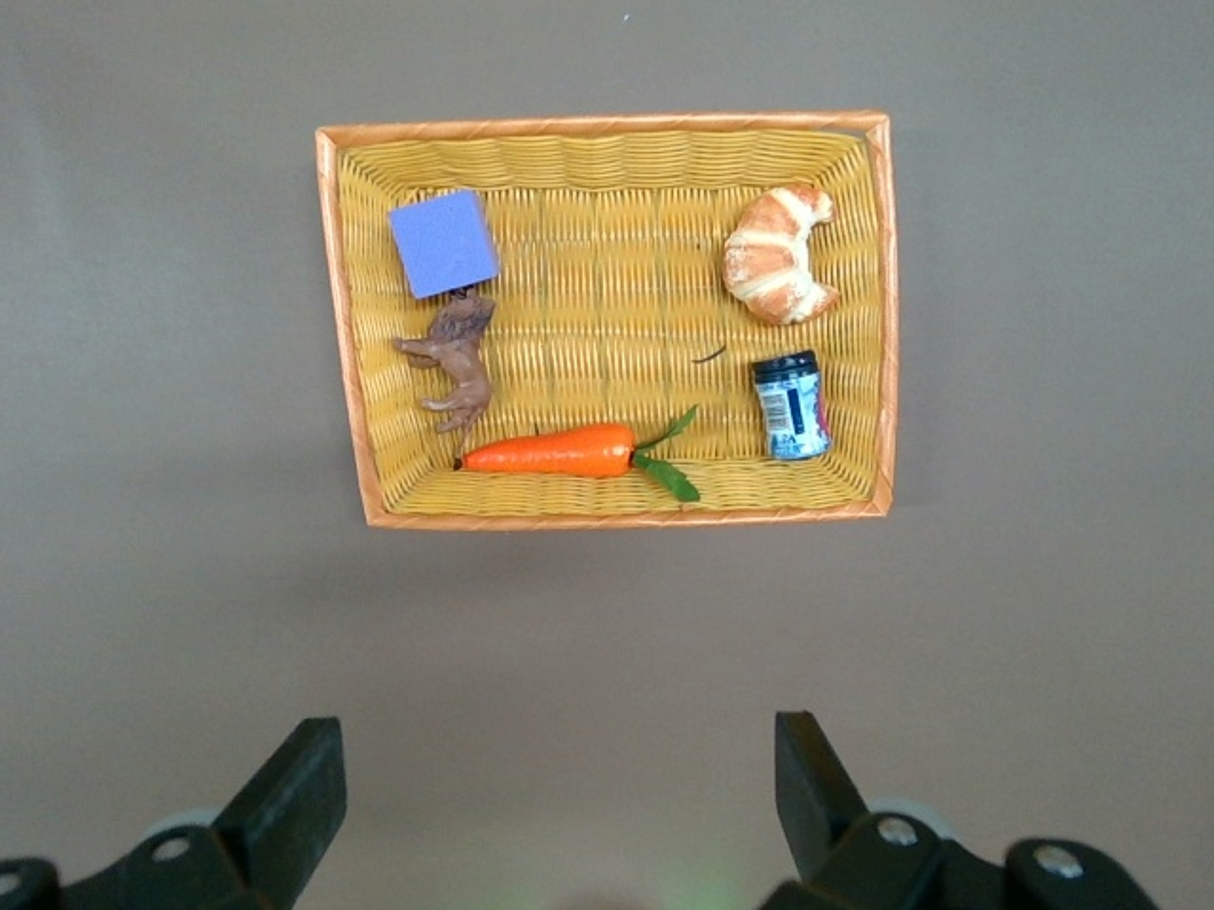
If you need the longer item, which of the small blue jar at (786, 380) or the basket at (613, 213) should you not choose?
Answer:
the small blue jar
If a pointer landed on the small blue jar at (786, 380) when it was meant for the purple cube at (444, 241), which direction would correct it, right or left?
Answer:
left
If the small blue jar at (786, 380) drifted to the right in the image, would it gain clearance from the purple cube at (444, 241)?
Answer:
yes
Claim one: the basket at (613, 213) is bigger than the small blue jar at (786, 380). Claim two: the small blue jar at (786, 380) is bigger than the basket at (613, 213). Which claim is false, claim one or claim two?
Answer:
claim two
